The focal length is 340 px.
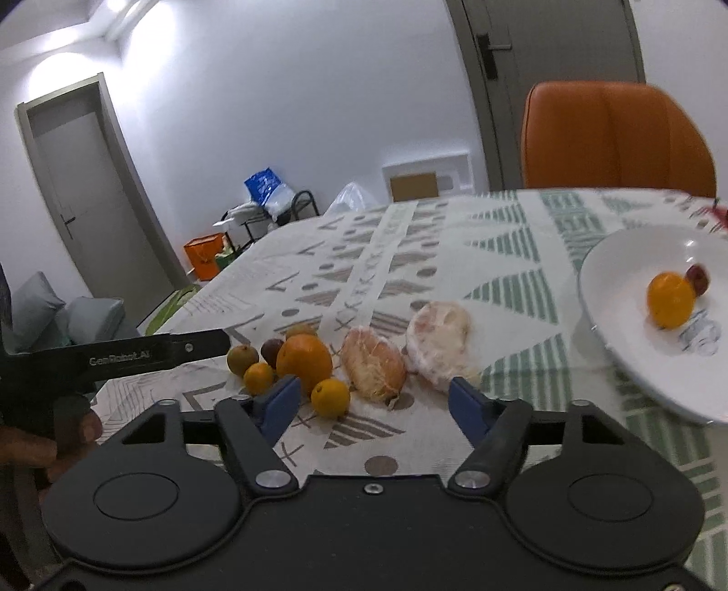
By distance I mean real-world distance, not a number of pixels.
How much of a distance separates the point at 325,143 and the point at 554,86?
1406 mm

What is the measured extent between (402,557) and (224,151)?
2349 millimetres

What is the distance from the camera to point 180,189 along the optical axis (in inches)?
87.68

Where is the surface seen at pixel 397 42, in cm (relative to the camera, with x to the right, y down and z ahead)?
(11.2, -122.3, 126.7)

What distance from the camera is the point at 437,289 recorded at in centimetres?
29.0

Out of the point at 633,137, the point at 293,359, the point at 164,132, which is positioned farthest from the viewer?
the point at 164,132

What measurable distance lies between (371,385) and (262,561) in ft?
0.59

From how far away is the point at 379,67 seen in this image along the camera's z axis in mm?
1371

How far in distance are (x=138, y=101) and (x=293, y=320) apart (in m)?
2.83

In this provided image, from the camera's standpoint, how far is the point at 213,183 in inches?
82.79

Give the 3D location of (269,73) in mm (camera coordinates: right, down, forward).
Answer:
(-584, -1265, 1524)

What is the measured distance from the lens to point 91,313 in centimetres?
127.3

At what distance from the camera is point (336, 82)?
1.48 m

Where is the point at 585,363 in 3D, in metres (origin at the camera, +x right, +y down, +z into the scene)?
(0.134, 0.040, 0.182)

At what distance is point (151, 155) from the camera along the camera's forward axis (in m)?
2.11

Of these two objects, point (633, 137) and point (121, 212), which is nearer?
point (633, 137)

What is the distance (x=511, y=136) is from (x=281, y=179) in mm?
1333

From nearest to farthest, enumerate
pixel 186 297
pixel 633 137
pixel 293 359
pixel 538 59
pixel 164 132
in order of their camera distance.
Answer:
pixel 293 359 → pixel 633 137 → pixel 538 59 → pixel 164 132 → pixel 186 297

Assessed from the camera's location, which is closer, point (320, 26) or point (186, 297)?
point (320, 26)

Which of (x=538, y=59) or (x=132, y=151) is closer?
(x=538, y=59)

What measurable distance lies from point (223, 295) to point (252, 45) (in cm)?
182.4

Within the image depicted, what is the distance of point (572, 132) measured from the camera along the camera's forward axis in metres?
0.53

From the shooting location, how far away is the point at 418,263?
1.084ft
